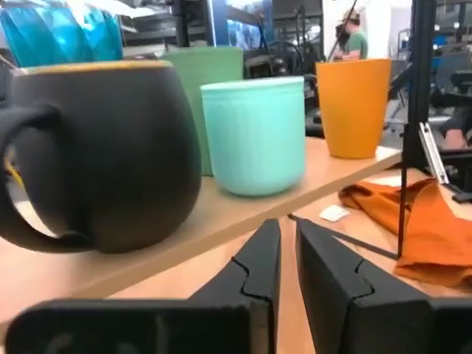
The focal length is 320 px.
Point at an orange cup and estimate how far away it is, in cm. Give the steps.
Position in the image: (353, 84)
Edges: (353, 61), (353, 158)
Apparent size = 158 - 61 = 97 px
True size ≈ 10.5 cm
Distance = focal length × true size / apparent size = 320 × 10.5 / 97 = 34.6 cm
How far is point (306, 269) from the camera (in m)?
0.088
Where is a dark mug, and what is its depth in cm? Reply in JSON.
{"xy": [95, 124], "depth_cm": 15.5}
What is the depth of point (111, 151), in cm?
16.1
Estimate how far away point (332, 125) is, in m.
0.354
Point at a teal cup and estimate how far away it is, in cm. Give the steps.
Position in the image: (253, 107)
Edges: (252, 80), (262, 196)
Apparent size = √((262 - 252)² + (196 - 80)²) = 116 px
True size ≈ 9.2 cm
Distance = focal length × true size / apparent size = 320 × 9.2 / 116 = 25.4 cm
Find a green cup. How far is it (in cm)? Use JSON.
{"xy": [207, 65], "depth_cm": 29.1}
